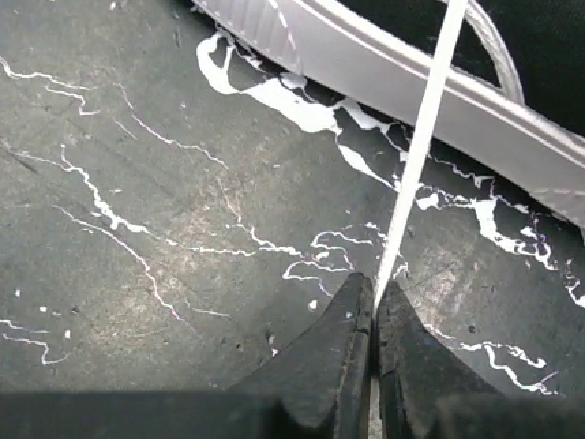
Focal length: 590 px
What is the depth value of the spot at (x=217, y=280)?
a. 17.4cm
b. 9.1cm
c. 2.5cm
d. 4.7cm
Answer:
a. 17.4cm
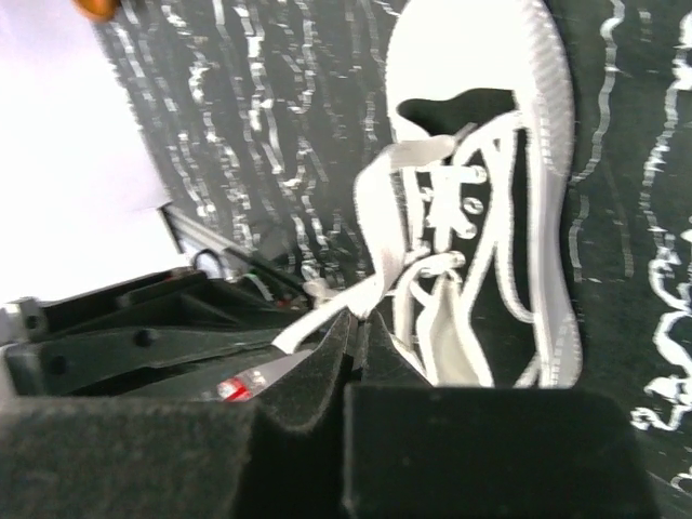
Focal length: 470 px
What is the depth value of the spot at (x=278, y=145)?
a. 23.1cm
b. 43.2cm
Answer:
b. 43.2cm
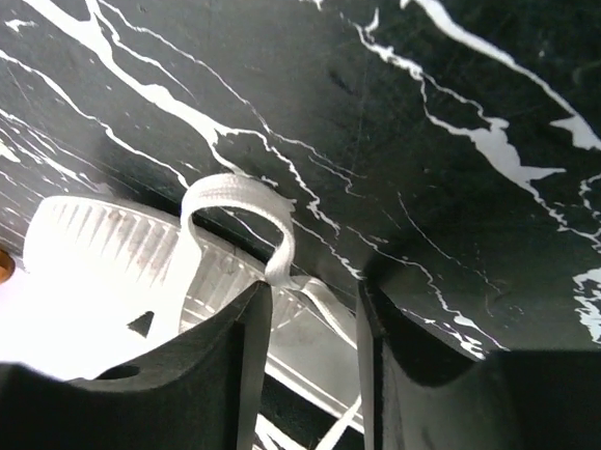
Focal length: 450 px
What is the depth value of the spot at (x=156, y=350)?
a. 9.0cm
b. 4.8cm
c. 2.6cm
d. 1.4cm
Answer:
a. 9.0cm
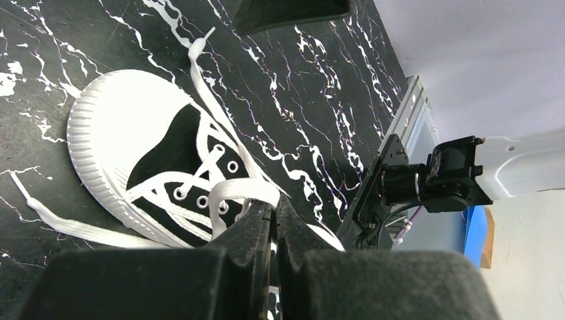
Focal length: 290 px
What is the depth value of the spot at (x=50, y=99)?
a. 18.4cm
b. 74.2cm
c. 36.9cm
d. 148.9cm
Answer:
a. 18.4cm
